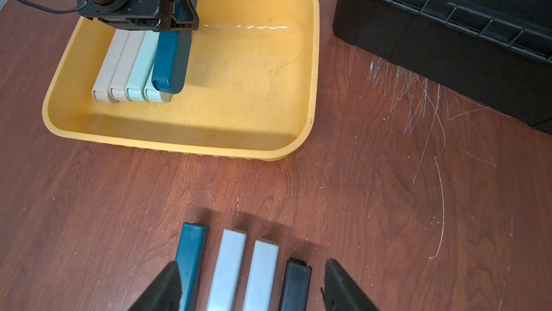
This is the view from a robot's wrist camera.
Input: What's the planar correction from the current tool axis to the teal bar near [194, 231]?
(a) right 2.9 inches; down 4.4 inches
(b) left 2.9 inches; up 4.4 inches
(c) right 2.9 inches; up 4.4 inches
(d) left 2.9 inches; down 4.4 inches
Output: d
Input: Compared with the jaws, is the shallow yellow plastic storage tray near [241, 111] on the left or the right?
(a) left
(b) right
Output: a
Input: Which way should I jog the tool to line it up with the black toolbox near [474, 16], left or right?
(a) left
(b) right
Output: b
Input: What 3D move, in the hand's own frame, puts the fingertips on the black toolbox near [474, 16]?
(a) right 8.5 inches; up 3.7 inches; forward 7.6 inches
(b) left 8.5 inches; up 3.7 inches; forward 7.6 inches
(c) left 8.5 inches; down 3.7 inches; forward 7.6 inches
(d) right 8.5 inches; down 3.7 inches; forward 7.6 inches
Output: a
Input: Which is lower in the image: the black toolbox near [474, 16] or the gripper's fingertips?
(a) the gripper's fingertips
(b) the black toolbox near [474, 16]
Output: a
